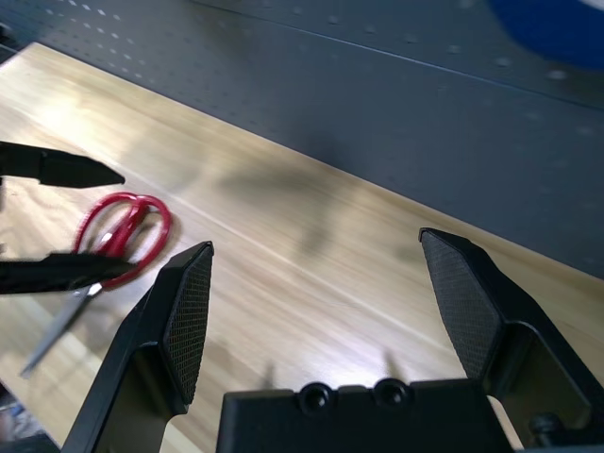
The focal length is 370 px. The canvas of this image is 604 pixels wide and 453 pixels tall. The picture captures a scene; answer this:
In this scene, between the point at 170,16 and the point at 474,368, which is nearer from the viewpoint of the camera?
the point at 474,368

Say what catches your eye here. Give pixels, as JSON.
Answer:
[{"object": "scissors", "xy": [105, 249]}]

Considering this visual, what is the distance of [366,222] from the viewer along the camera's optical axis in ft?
0.903

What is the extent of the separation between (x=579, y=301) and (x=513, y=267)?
0.040 meters

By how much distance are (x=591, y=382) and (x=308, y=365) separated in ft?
0.565

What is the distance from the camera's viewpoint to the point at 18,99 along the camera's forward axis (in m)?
0.416

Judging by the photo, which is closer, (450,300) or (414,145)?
(450,300)

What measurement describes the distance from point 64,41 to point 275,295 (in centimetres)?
39.3

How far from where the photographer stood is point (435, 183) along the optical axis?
0.252m

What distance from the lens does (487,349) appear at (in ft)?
0.271

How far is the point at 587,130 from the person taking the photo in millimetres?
165

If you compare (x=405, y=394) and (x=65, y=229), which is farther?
(x=65, y=229)

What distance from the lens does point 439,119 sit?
207 millimetres

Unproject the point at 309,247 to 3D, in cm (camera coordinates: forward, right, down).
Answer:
(26.7, 0.8, 1.7)

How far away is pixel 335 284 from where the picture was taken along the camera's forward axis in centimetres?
24.8

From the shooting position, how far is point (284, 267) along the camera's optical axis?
25.9 centimetres

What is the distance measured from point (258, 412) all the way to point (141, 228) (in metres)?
0.267

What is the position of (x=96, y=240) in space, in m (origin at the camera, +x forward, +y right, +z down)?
(0.291, -0.158, 0.012)
